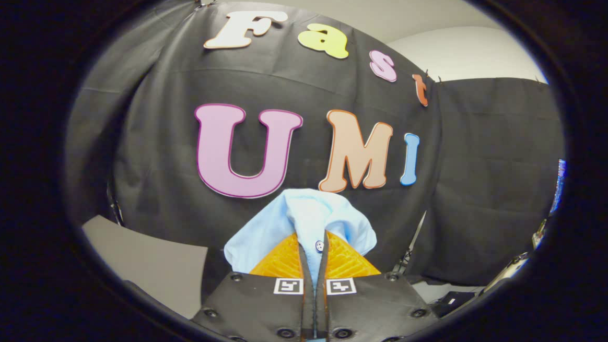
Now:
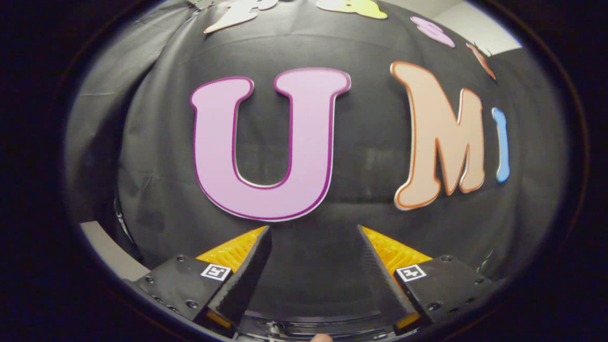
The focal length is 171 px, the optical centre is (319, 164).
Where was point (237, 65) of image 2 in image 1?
[232, 94]
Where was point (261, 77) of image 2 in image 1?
[249, 109]
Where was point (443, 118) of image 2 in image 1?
[354, 143]
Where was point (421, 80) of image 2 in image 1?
[345, 121]
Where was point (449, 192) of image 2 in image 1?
[354, 186]
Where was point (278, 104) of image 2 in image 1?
[259, 129]
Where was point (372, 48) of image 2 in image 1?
[322, 93]
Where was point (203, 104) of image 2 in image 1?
[207, 120]
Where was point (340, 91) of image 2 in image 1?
[296, 127]
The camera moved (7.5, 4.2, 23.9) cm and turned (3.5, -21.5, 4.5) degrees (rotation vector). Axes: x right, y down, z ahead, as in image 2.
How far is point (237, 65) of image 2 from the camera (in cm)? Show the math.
In image 1: (232, 94)
Lens distortion: too large to triangulate
Estimated depth ≈ 27.4 cm
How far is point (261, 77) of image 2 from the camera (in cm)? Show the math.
In image 1: (249, 109)
Lens distortion: too large to triangulate
Estimated depth ≈ 27.5 cm
